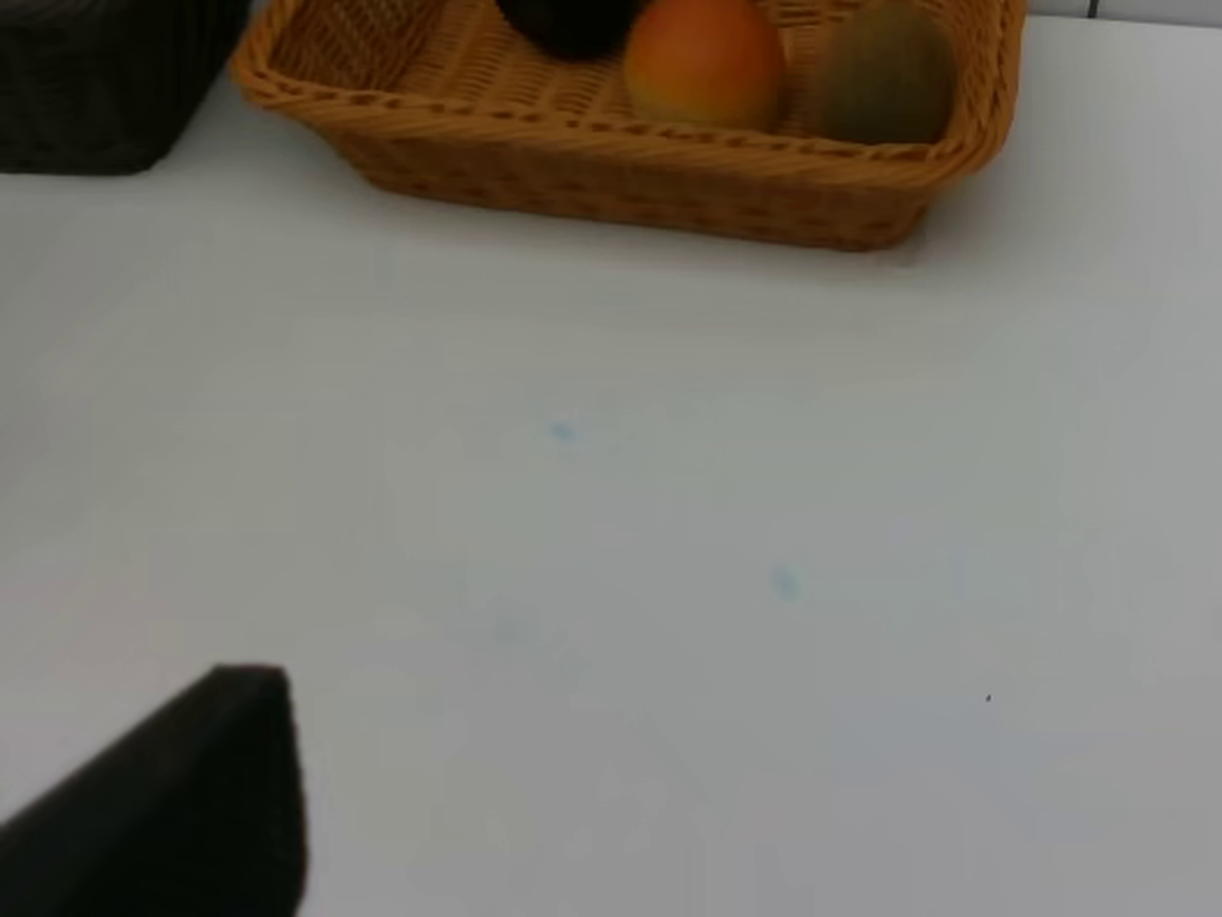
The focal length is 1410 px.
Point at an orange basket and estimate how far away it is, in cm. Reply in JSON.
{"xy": [651, 188], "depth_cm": 53.2}
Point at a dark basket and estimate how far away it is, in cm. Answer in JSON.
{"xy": [93, 63], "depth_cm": 54.0}
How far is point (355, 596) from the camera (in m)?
0.45
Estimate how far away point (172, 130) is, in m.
0.60
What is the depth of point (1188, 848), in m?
0.39
